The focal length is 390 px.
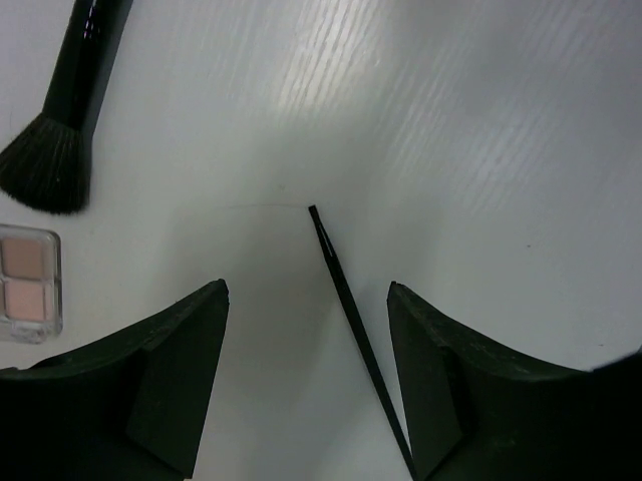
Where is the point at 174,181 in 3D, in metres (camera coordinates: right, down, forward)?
(-0.066, -0.026, 0.171)

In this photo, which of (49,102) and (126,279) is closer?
(49,102)

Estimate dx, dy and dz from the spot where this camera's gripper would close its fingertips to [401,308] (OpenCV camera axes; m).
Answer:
(0.031, 0.002, -0.026)

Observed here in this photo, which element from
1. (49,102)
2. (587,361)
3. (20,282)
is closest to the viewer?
(49,102)

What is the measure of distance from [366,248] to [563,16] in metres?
0.125

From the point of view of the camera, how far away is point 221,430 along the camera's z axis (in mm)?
206

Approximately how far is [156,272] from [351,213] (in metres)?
0.094

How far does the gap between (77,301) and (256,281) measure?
3.36 inches

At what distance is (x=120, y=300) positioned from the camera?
0.606 feet

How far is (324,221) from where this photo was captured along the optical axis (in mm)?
178

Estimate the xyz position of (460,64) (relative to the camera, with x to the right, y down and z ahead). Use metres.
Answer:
(0.057, -0.074, 0.162)

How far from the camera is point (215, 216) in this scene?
176 mm

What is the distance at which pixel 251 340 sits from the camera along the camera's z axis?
19.2 cm

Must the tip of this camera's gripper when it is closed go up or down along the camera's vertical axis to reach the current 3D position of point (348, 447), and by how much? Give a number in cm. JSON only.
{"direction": "down", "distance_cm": 9.3}

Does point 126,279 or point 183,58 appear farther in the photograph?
point 126,279

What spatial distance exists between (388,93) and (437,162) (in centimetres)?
3.7

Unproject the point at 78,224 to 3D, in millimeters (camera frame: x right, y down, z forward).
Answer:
(-110, -7, 175)

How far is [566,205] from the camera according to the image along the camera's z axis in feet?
0.589

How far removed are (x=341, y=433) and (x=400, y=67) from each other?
0.597ft

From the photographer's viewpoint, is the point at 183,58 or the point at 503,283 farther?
the point at 503,283

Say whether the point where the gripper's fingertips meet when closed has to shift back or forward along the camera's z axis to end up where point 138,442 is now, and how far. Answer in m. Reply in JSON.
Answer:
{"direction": "back", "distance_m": 0.070}

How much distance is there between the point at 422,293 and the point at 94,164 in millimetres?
159

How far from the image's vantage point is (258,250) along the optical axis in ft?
0.592

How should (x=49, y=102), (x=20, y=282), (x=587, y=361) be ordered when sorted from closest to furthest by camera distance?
1. (x=49, y=102)
2. (x=20, y=282)
3. (x=587, y=361)

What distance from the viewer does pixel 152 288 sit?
0.184m

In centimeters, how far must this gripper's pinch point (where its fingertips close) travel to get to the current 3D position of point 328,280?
3.7

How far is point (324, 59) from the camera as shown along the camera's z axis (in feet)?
0.526
